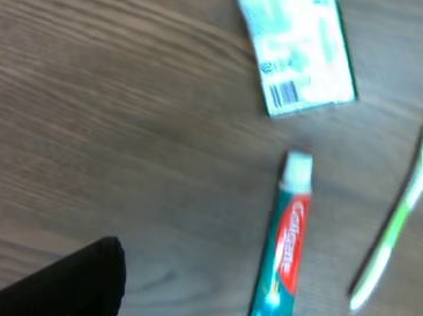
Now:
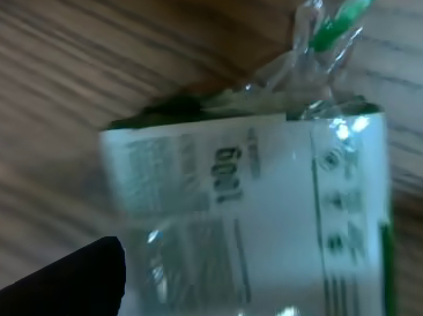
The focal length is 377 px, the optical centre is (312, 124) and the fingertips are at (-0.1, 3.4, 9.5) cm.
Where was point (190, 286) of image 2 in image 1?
[270, 21]
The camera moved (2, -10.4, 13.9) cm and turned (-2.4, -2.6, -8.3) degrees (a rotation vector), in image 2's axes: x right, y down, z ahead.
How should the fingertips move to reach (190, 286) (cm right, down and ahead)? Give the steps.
In image 1: (270, 21)
Lens distortion: small
With the camera's turn undone = (270, 21) rotated by (2.4, 2.6, 8.3) degrees = (303, 0)
Disparity in y = 0 - 286 = -286 px
Pixels from centre = 0 - 124 = -124 px
Depth = (focal length * move down - pixels from centre * move ahead) / disparity = (377 * (-10.4) - (-124) * 13.9) / (-286) = (-3920.8 - (-1723.6)) / (-286) = -2197.2 / (-286) = 7.7 cm
Right of the camera = (x - centre x) * depth / focal length = (190 - 312) * 7.7 / 377 = -2.5 cm
Down from the camera = (y - centre y) * depth / focal length = (286 - 124) * 7.7 / 377 = 3.3 cm
Offset = (right, down, depth) - fingertips = (-2.5, 3.3, 7.7) - (-0.1, 3.4, 9.5) = (-2.4, -0.1, -1.8) cm
Is that point where the fingertips would close? maybe
